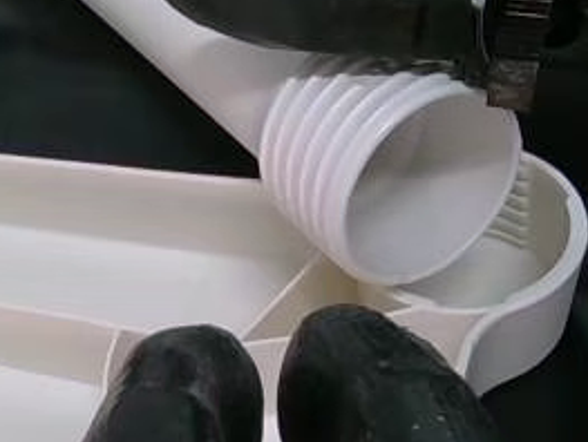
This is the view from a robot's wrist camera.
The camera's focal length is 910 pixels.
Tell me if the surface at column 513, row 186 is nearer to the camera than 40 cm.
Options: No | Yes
Yes
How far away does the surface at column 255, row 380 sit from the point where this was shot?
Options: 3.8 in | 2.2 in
3.8 in
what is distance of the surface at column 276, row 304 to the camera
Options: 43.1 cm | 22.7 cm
22.7 cm
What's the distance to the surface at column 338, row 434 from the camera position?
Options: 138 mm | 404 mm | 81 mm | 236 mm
81 mm
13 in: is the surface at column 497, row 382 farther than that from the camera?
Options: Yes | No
No
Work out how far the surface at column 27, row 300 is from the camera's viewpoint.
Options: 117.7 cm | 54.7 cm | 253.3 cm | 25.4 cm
25.4 cm
